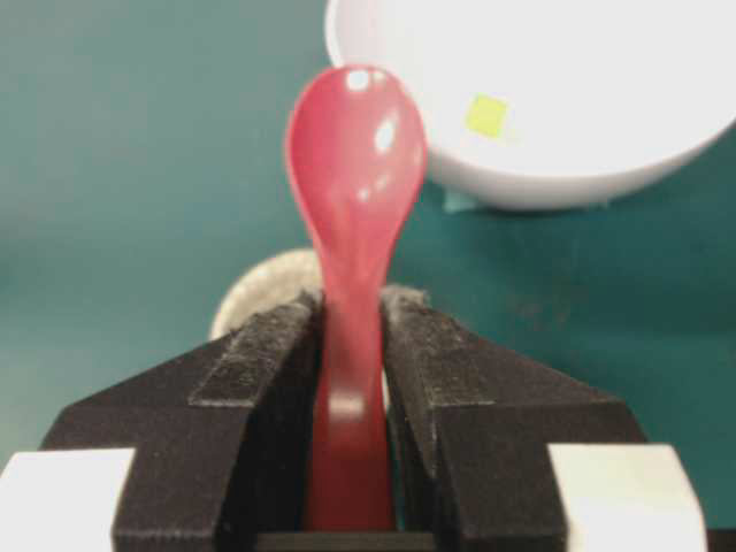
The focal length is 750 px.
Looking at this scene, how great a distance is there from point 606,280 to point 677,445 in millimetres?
68

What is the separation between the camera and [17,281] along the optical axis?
0.978ft

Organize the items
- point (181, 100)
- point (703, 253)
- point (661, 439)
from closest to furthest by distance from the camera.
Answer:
point (661, 439) → point (703, 253) → point (181, 100)

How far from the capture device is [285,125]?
0.340 metres

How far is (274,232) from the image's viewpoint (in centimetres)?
30.6

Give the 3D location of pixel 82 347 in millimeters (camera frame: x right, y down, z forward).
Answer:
(-105, 23, 280)

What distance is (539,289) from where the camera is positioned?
0.936 ft

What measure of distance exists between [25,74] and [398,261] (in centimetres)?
21.6

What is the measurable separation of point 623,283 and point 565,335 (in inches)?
1.32

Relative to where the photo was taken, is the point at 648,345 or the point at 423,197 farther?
the point at 423,197

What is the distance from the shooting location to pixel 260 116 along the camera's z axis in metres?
0.344

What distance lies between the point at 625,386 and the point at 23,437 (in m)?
0.211

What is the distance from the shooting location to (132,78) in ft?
1.190

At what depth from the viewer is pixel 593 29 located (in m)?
0.323

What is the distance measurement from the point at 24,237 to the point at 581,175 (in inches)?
8.79

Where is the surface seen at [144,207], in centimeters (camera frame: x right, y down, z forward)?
(-9.3, -3.3, 31.7)

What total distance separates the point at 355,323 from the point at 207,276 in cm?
14.5

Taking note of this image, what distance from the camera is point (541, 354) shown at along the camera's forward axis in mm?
270

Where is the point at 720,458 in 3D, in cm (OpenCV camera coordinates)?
(11.8, 5.7, 24.6)

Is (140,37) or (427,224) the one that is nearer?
(427,224)

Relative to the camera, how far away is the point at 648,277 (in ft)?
0.937

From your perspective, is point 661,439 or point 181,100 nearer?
point 661,439

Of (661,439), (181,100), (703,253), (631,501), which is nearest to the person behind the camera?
(631,501)
